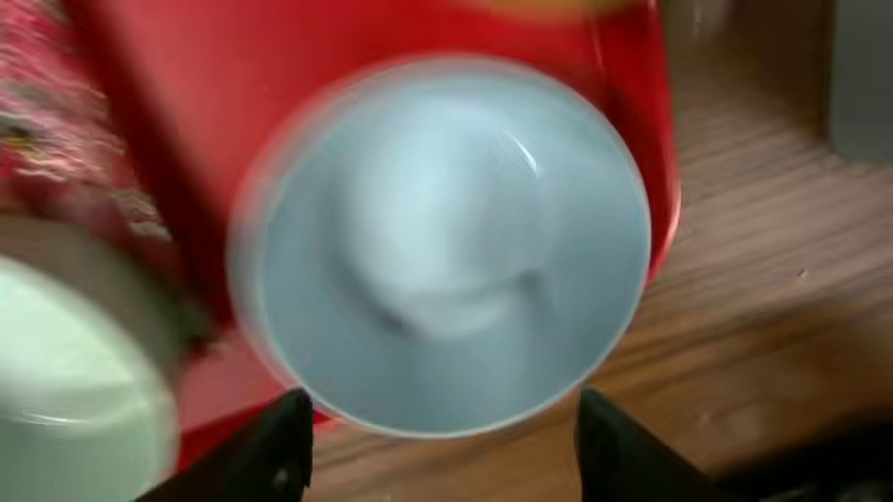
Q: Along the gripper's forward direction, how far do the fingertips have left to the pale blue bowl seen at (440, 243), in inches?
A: Something like 3.5 in.
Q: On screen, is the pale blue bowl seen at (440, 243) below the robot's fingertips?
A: No.
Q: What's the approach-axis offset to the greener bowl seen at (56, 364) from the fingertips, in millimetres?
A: Approximately 65 mm.
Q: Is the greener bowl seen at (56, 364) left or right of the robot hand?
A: Should be left.
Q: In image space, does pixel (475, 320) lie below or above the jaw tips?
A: Pixel (475, 320) appears above the jaw tips in the photo.
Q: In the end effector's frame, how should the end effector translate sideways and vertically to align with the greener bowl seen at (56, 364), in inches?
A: Shift 5.9 in to the left and 1.7 in down.
